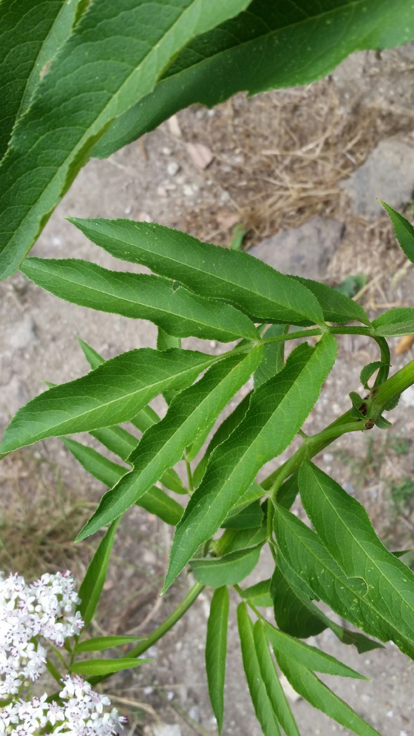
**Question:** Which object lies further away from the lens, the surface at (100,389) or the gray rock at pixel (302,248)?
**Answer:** The gray rock at pixel (302,248)

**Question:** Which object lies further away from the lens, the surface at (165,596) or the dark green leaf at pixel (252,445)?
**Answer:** The surface at (165,596)

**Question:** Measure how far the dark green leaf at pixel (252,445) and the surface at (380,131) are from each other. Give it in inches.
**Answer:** Around 30.0 inches

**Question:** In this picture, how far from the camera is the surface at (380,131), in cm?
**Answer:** Around 105.9 centimeters

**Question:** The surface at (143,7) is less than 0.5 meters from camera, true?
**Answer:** Yep

